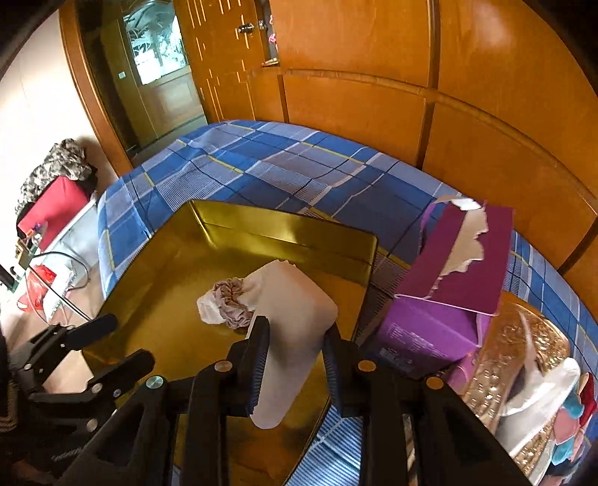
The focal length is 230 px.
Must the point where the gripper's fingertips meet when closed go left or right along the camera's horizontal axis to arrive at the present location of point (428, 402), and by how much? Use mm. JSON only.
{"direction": "right", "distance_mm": 43}

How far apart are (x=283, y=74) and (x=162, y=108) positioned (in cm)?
308.4

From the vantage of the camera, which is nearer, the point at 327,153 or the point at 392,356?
the point at 392,356

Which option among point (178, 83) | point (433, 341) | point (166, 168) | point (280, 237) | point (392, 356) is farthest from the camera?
point (178, 83)

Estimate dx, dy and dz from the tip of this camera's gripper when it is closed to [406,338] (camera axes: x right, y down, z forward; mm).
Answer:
(74, 14, 4)

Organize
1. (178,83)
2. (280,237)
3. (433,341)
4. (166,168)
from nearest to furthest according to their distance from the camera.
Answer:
(433,341)
(280,237)
(166,168)
(178,83)

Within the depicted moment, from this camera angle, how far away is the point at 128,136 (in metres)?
2.187

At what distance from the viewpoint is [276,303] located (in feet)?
0.396

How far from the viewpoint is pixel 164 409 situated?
0.185 feet

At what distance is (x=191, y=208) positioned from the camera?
1.052 feet

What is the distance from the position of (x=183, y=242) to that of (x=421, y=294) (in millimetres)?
327

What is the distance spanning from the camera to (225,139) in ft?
1.824

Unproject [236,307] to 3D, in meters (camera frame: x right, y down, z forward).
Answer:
(-0.055, 0.045, 0.216)

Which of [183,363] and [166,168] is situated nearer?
[183,363]

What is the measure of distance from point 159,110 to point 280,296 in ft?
11.682

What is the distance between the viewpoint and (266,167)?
41.9cm

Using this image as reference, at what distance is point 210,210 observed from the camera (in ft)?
1.030

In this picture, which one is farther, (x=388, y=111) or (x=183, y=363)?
(x=388, y=111)

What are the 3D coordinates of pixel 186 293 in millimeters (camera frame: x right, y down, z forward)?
(-139, 41, 276)

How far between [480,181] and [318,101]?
1.282ft

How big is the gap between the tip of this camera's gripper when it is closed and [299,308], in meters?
0.026

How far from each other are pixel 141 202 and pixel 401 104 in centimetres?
57.5

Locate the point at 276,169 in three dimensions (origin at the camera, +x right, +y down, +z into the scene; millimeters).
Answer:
(-33, -174, 410)

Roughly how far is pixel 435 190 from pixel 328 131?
304 millimetres

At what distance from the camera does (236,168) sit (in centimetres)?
44.0

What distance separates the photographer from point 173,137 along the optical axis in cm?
252.0

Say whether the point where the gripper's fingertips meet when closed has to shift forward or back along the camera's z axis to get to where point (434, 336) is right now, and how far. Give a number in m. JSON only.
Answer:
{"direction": "back", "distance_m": 0.019}
